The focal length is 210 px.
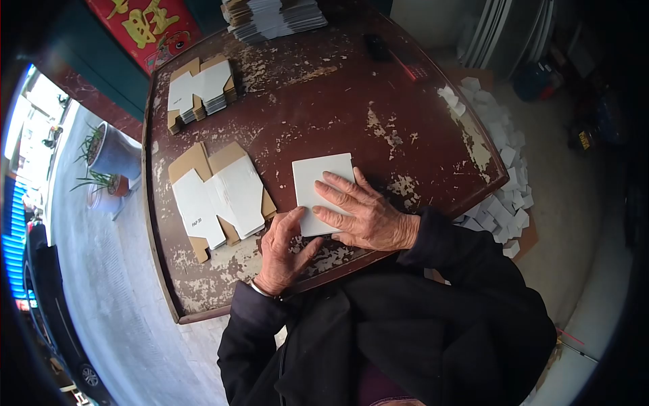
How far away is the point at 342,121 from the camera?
0.416m

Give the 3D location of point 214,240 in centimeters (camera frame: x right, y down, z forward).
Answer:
(-20.7, 7.4, 36.8)

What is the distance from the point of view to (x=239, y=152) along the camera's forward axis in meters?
0.407

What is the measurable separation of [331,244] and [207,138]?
1.217 ft

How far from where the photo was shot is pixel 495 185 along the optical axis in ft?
1.179

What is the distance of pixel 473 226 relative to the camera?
90.3 centimetres

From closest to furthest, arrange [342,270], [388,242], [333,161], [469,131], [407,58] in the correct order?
1. [388,242]
2. [333,161]
3. [342,270]
4. [469,131]
5. [407,58]

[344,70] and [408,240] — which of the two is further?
[344,70]

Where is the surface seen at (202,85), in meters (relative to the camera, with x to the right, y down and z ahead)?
(-0.308, -0.306, 0.417)

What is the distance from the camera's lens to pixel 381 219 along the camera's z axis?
27.3cm

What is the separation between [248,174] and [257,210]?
0.075 meters

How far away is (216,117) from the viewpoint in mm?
438

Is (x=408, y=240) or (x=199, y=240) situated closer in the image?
(x=408, y=240)

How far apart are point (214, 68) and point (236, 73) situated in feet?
0.225

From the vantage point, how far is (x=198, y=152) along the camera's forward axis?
1.374 feet

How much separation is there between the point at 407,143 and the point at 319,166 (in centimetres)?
21.9

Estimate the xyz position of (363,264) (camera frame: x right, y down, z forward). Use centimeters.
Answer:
(7.6, 10.8, 34.9)

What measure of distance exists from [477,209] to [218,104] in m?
1.216

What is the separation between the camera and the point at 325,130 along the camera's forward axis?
16.27 inches

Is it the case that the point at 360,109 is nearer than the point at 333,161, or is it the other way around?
the point at 333,161

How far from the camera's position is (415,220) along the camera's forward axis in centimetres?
29.0

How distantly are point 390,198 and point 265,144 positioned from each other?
0.273m

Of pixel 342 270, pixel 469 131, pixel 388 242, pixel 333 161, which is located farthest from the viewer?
pixel 469 131
